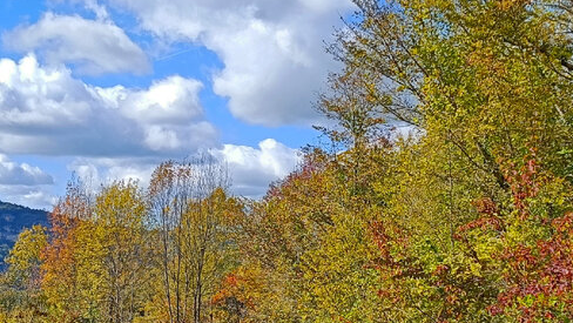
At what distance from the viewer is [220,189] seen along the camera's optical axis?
3986cm

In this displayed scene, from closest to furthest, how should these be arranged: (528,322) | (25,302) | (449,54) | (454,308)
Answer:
(528,322) < (454,308) < (449,54) < (25,302)

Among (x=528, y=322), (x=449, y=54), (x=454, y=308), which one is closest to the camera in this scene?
(x=528, y=322)

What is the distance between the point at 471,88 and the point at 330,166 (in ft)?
28.9

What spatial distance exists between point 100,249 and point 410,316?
1118 inches

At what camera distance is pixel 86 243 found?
37348mm

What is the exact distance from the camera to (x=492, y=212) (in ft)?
36.1

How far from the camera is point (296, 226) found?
25.3 m

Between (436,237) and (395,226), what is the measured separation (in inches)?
102

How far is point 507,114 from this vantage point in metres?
12.9

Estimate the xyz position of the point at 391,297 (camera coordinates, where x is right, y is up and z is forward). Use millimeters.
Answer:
(1769, -2298, 11767)

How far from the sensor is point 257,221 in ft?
99.4

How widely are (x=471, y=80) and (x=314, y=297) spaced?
23.5 feet

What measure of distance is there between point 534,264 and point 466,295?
1533mm

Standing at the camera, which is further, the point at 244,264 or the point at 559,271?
the point at 244,264

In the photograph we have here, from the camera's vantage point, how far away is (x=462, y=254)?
10553 millimetres

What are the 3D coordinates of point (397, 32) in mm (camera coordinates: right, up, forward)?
(2545, 2918, 16492)

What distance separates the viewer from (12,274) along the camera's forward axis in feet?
121

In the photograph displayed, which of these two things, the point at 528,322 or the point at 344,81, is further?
the point at 344,81

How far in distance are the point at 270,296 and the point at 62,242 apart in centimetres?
1957

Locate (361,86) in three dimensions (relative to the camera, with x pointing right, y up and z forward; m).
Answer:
(1.95, 1.92, 18.71)

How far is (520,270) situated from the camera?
9423 millimetres
